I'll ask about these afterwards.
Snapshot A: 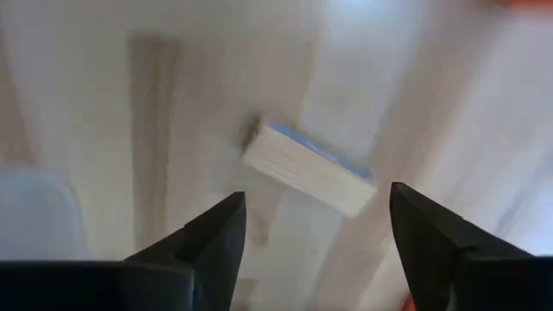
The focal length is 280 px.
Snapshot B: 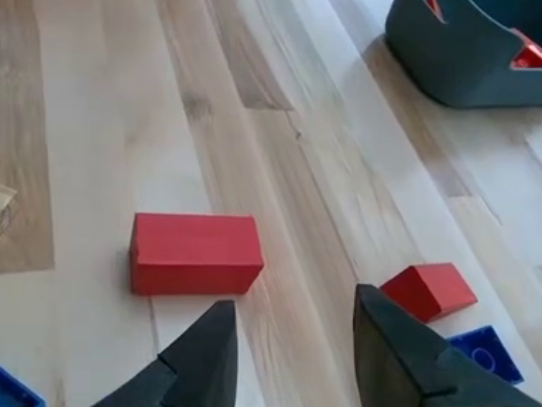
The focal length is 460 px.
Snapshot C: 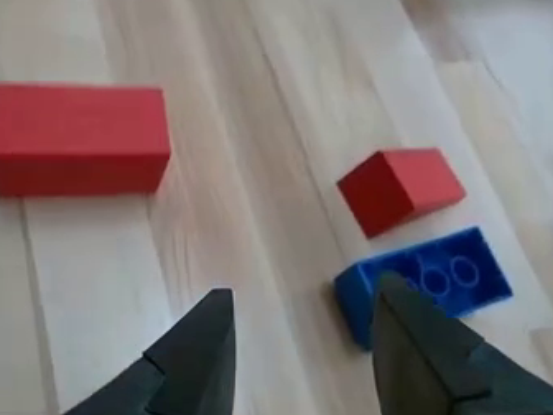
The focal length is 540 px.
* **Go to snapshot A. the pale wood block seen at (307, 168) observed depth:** 6 inches
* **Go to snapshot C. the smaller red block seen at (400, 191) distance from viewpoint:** 9 inches
